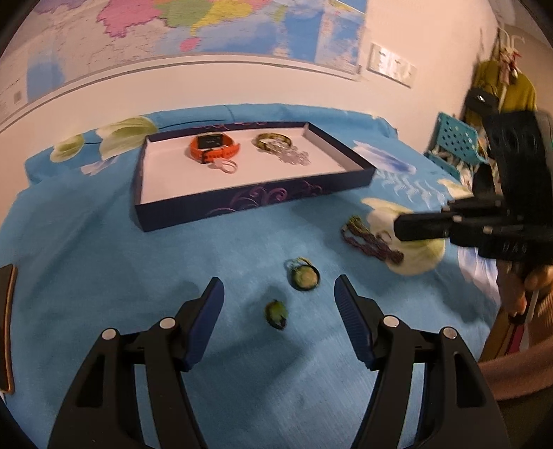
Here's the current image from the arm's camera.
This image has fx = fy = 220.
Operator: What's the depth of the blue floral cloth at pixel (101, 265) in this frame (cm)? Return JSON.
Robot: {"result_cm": 14.0}
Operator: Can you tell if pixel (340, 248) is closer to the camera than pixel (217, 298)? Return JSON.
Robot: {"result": false}
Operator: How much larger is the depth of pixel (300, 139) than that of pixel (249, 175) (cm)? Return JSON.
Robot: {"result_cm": 11.5}
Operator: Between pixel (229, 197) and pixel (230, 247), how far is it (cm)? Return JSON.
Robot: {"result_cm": 4.8}
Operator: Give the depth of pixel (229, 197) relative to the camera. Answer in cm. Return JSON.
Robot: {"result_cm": 19.8}
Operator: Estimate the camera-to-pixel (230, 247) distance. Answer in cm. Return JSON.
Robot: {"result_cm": 18.0}
